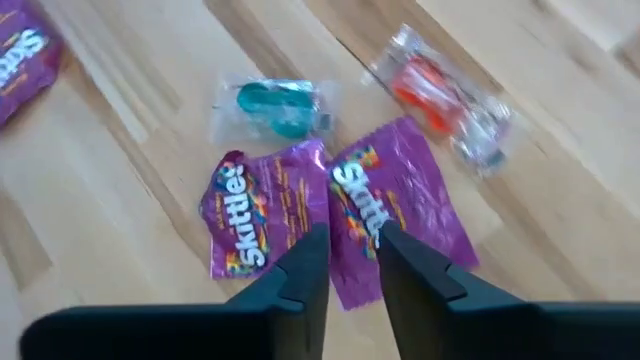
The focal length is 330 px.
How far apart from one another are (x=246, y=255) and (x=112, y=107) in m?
0.133

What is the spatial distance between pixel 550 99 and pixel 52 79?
0.302 metres

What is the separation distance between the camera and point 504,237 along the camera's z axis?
0.514ft

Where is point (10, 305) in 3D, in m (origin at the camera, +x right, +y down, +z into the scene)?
(-0.207, 0.082, 0.214)

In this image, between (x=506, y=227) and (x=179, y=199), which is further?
(x=179, y=199)

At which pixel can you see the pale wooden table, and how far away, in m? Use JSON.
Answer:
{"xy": [150, 130], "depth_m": 0.202}

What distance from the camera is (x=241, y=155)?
0.185 metres

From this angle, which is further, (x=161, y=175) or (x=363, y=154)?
(x=161, y=175)

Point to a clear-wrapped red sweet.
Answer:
(439, 90)

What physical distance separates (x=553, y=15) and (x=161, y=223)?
0.240m

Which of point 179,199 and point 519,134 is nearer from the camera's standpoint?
point 519,134

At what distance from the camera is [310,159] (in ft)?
0.566

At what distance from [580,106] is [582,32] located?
37mm

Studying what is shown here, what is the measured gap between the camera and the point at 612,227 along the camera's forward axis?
0.148 metres

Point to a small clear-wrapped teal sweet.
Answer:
[275,108]

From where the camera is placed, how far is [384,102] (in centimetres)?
17.4

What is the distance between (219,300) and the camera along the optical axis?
18.4 cm

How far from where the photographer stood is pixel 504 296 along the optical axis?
6.1cm

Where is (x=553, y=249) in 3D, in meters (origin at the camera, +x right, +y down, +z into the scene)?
(0.108, 0.032, 0.152)

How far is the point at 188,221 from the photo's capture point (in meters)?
0.192
